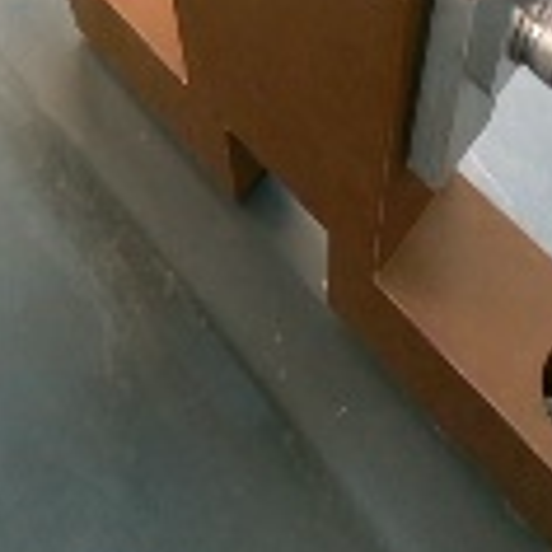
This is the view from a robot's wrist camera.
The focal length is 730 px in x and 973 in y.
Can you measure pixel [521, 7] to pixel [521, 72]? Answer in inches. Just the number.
4.9

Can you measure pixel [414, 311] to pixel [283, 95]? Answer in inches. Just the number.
1.8

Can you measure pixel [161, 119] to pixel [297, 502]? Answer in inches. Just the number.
3.9

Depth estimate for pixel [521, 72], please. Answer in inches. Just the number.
8.8

